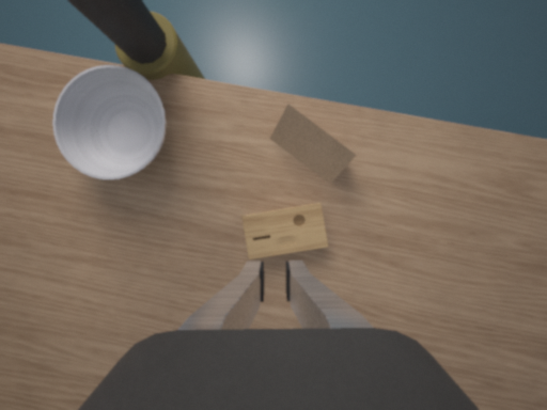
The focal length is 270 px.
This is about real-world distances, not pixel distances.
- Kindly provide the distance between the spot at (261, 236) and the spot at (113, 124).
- 0.274 metres
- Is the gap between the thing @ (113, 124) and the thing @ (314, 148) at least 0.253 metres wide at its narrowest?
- No
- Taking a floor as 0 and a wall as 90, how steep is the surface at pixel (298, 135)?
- 47 deg
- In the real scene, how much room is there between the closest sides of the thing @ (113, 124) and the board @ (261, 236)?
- 0.140 metres
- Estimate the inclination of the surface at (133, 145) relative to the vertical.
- 89 deg
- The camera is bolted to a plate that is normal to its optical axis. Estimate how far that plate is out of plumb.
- 88 deg
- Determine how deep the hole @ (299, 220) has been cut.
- 0.007 metres
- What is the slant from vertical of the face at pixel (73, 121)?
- 31 deg
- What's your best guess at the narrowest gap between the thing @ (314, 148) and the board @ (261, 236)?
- 0.031 metres
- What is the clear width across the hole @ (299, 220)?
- 0.017 metres
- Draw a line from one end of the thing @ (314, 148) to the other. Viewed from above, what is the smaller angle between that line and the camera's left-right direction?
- 37 deg
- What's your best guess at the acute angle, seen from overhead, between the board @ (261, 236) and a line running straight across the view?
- 10 deg
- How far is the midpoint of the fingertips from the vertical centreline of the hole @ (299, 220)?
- 0.034 metres
